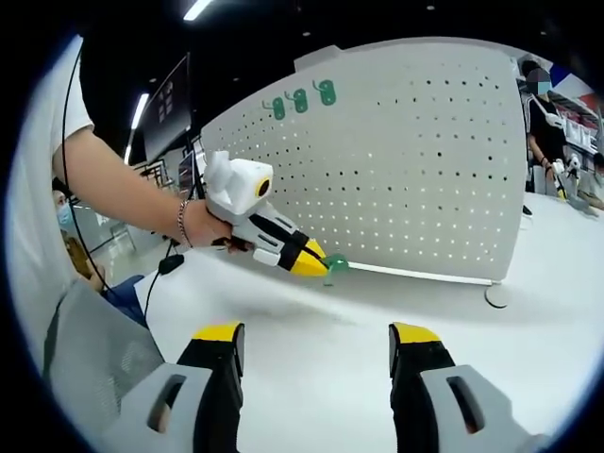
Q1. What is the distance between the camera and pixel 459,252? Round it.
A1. about 25 cm

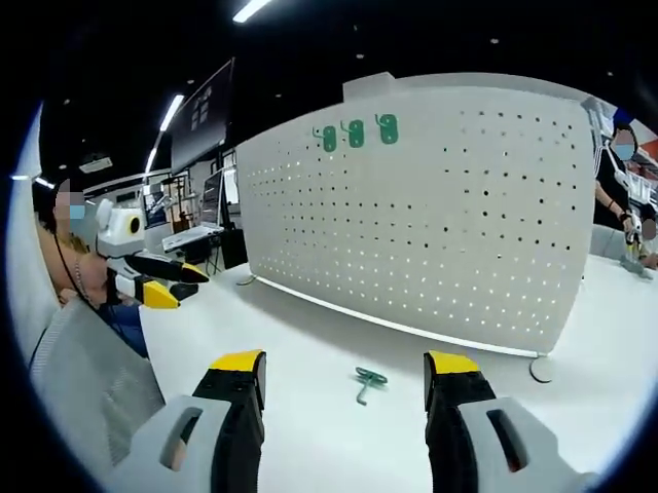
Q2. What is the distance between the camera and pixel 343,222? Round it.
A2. about 35 cm

